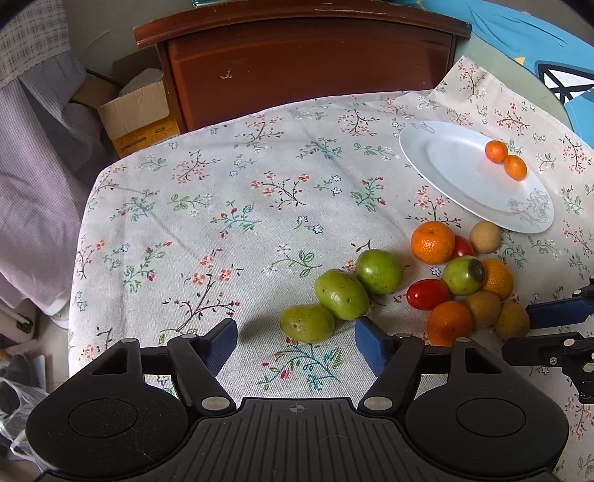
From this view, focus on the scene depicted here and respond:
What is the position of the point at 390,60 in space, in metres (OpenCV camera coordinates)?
(0.139, -0.295, 0.324)

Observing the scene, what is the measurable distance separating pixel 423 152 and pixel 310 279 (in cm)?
19.9

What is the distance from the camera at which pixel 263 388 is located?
0.146m

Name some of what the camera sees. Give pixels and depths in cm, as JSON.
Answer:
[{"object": "cardboard box", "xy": [137, 115], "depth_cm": 36.7}, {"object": "dark wooden cabinet", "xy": [308, 67], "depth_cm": 30.6}]

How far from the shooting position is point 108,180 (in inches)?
10.46

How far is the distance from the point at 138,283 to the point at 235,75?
26.8cm

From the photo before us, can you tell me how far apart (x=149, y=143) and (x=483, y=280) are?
20.99 inches

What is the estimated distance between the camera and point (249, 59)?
27.3cm

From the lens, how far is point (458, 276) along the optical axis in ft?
0.509

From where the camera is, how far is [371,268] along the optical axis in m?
0.168

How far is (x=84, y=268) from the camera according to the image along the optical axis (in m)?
0.196

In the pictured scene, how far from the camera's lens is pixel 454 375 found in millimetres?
66

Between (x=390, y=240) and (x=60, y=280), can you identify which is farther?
(x=60, y=280)

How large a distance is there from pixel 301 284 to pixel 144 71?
2.064 ft

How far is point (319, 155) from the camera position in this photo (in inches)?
10.83

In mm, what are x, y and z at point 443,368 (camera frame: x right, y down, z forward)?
(53, 41, 86)

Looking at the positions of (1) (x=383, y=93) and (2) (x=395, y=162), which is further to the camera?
(1) (x=383, y=93)

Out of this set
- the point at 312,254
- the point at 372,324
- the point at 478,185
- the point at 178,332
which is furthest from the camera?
the point at 478,185
